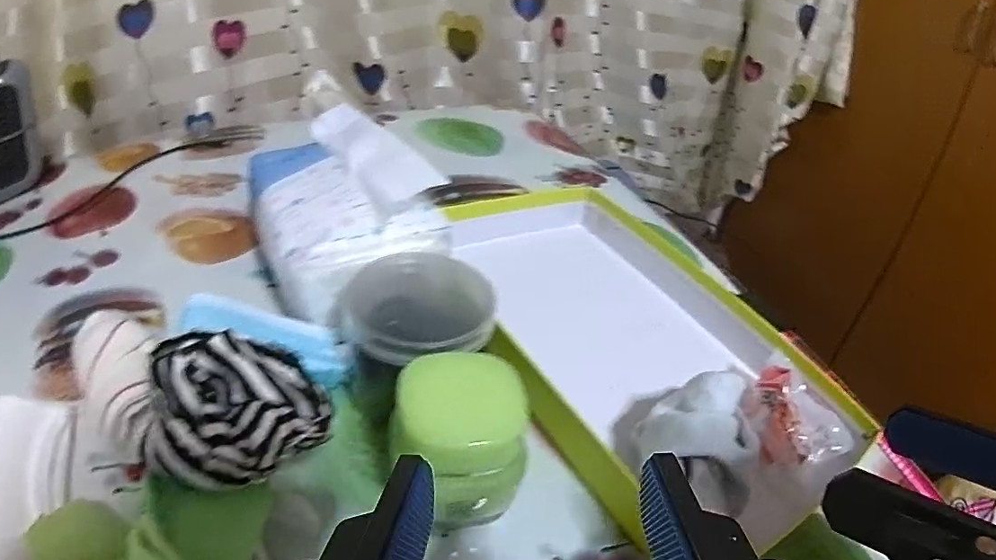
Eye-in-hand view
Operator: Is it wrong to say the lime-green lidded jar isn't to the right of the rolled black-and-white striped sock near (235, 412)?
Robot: Yes
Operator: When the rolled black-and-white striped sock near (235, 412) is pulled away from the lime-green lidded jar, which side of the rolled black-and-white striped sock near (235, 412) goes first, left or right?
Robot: Left
